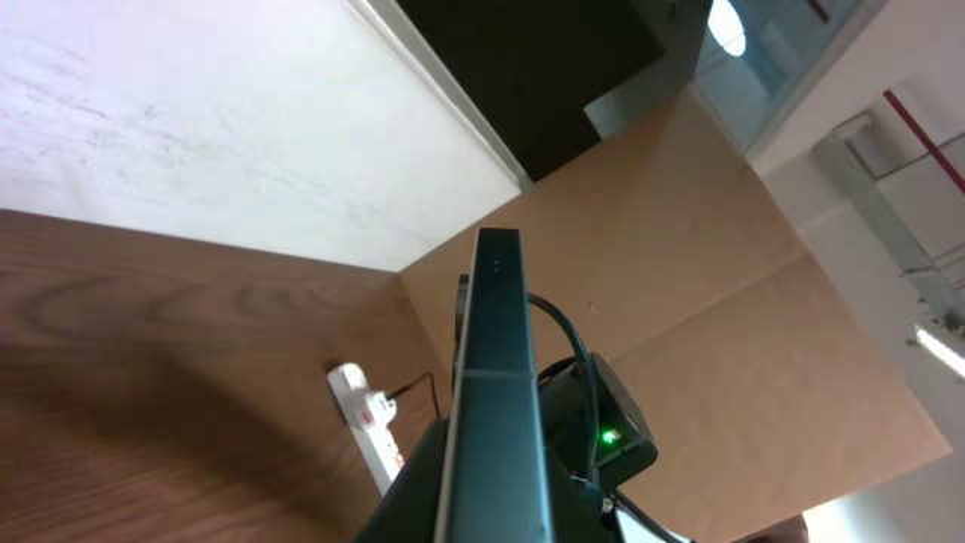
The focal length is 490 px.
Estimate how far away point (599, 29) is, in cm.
77.2
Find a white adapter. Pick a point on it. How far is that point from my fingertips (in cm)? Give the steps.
Where the fingertips would meet: at (481, 445), depth ≈ 9.5 cm
White adapter: at (367, 406), depth ≈ 68.3 cm
Forward = object depth - fingertip depth = 68.3 - 9.5 = 58.8 cm
Right of the fingertips ≈ -16.5 cm
Down from the fingertips ≈ 15.4 cm
Straight-line distance = √(forward² + right² + down²) = √(58.8² + (-16.5)² + 15.4²) = 63.0 cm
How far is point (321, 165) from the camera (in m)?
0.618
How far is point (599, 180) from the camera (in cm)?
101.7
